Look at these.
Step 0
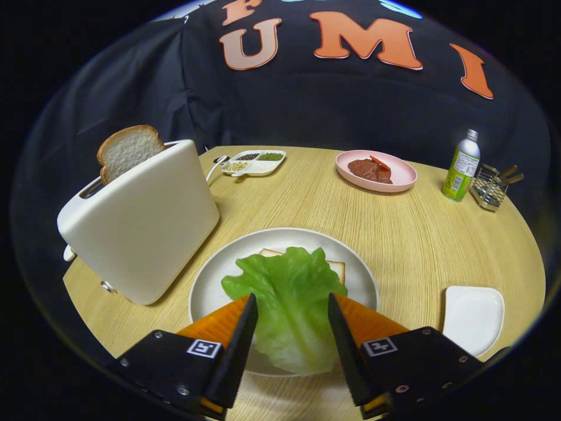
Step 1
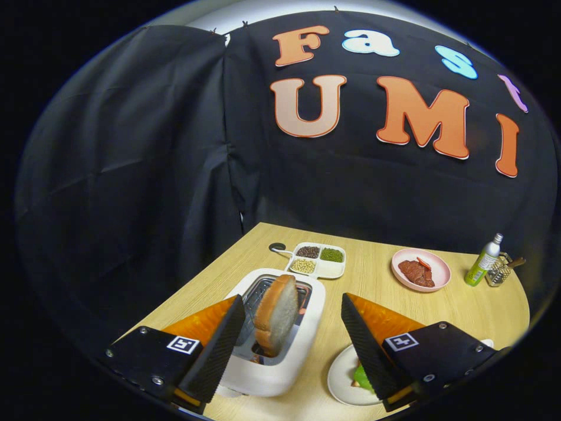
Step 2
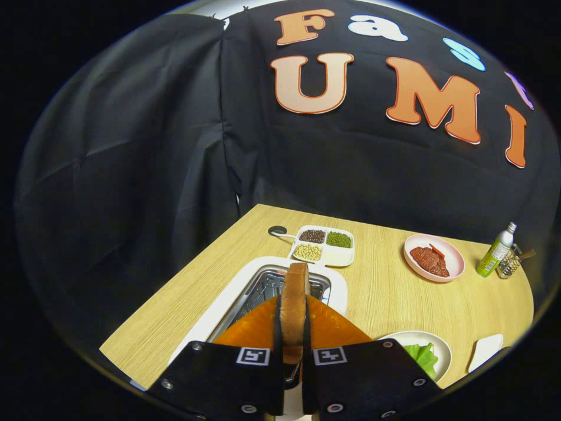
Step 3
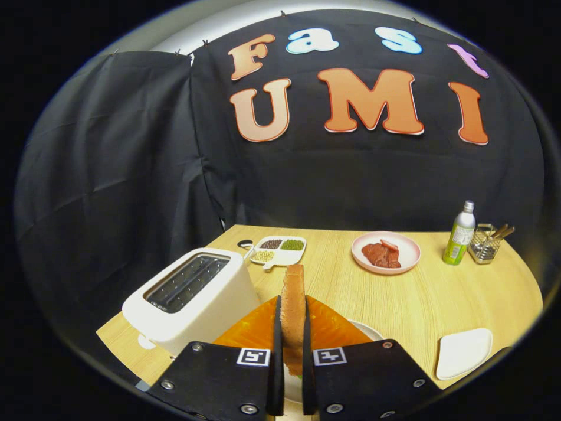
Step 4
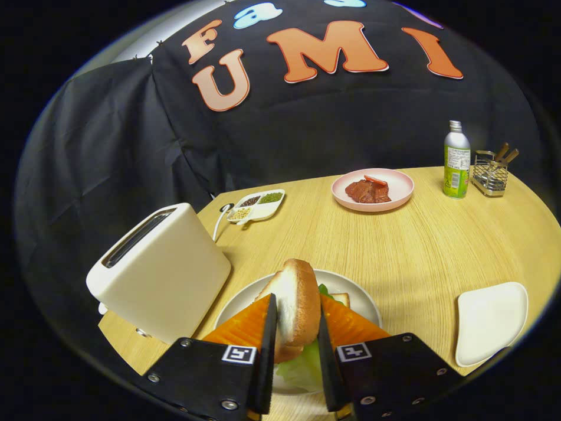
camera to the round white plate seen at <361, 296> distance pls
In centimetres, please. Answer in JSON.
{"result_cm": 18.9}
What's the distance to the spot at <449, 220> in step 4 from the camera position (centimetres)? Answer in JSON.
{"result_cm": 26.6}
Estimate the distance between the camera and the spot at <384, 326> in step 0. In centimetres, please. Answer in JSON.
{"result_cm": 7.6}
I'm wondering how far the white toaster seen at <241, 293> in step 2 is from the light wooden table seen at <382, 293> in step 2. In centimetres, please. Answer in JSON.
{"result_cm": 31.5}
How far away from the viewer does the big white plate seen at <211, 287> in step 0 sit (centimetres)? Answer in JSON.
{"result_cm": 19.7}
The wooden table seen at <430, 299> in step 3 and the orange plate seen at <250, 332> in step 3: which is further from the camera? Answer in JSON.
{"result": "wooden table"}
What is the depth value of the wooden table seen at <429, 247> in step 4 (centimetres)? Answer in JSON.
{"result_cm": 23.9}
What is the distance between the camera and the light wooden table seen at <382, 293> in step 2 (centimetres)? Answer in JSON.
{"result_cm": 33.2}
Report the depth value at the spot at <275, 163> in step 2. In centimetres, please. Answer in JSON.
{"result_cm": 84.0}
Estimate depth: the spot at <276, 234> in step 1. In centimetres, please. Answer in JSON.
{"result_cm": 70.2}
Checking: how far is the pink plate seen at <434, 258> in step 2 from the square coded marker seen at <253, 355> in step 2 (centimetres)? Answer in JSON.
{"result_cm": 51.7}
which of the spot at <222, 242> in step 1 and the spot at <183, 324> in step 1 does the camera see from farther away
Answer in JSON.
{"result": "spot at <222, 242> in step 1"}
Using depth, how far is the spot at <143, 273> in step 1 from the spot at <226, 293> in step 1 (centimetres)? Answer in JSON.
{"result_cm": 54.2}
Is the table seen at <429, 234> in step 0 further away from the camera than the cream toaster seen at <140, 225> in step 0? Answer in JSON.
{"result": true}
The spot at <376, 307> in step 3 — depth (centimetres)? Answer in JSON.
{"result_cm": 31.0}
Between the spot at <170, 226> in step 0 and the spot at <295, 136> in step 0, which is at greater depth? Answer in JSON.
{"result": "spot at <295, 136> in step 0"}
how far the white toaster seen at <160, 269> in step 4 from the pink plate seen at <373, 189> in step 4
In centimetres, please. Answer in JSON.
{"result_cm": 43.9}
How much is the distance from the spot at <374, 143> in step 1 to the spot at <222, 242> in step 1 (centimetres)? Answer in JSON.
{"result_cm": 88.7}
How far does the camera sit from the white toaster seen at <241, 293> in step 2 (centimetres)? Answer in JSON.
{"result_cm": 17.9}
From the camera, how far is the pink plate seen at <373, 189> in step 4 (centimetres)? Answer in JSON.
{"result_cm": 40.5}
